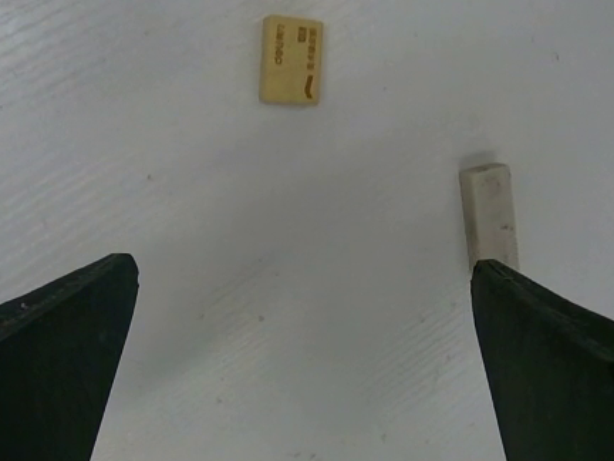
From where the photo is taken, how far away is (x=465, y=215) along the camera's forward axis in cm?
25.4

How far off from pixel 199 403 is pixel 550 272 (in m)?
0.181

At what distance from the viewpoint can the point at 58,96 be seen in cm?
19.8

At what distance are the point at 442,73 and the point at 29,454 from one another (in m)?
0.207

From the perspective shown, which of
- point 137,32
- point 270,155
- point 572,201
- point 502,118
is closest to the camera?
point 137,32

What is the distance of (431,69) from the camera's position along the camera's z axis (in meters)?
0.237

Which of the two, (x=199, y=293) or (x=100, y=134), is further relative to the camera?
(x=199, y=293)

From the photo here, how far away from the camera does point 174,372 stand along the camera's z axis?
232 millimetres

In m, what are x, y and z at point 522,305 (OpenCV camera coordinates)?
(0.044, 0.015, 0.113)

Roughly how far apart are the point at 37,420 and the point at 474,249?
200 millimetres

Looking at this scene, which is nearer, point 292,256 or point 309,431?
point 292,256

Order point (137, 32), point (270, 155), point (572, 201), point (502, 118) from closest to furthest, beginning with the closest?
point (137, 32) → point (270, 155) → point (502, 118) → point (572, 201)

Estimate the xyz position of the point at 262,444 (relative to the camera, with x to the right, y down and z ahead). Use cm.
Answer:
(-2.0, 9.5, 25.1)

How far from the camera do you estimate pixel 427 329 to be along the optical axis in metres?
0.263

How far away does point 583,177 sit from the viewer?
272 mm

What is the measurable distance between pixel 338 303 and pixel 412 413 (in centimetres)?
7.1

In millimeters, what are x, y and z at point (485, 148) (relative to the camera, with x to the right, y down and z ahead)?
(82, -38, 253)

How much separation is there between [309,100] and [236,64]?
31 millimetres

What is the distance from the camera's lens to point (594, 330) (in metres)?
0.095

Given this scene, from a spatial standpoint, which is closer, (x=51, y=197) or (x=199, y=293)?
(x=51, y=197)

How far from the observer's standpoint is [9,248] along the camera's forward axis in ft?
0.669

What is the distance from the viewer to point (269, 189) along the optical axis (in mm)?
227

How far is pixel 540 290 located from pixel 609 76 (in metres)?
0.198
